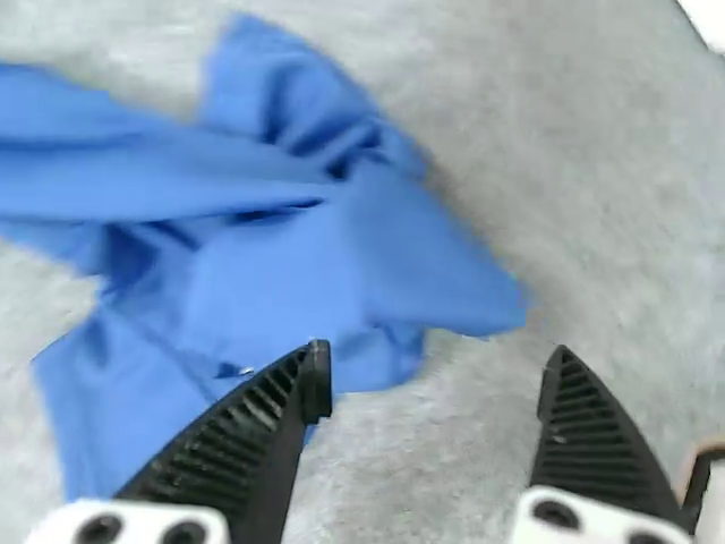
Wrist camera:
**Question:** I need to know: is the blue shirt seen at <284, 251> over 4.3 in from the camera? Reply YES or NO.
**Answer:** YES

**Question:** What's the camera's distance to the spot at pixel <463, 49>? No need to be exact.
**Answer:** 9 in.

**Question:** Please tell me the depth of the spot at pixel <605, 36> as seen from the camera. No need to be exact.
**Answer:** The depth is 9 in.

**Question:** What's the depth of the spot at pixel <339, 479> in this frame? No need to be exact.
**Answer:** 10 in or so.

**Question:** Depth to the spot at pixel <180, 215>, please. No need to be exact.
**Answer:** Approximately 10 in.

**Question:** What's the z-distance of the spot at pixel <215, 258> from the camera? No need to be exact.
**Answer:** 10 in from the camera.

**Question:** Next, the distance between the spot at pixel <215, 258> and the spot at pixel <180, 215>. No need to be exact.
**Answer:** The distance is about 1 in.

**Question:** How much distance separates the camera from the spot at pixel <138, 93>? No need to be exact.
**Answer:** It's 10 in away.

